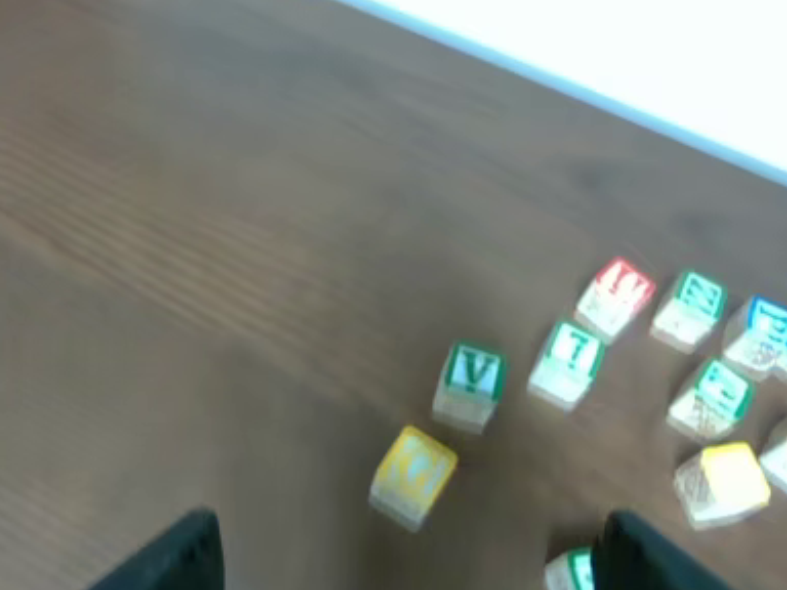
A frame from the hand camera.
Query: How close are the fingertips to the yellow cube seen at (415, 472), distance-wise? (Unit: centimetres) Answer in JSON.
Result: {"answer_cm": 22.2}
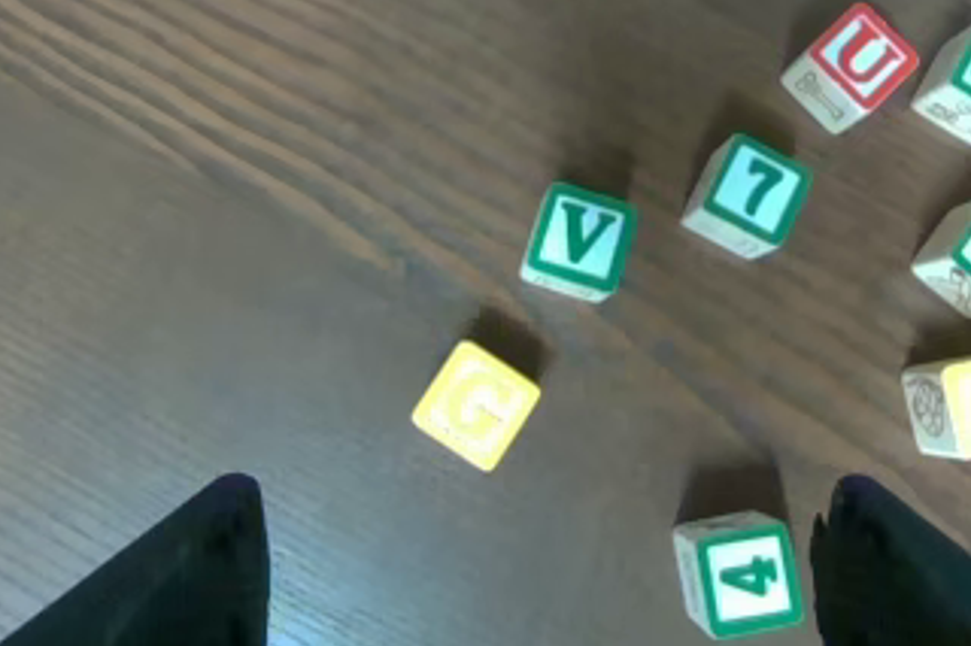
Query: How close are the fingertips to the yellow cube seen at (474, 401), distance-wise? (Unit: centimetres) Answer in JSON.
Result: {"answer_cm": 21.2}
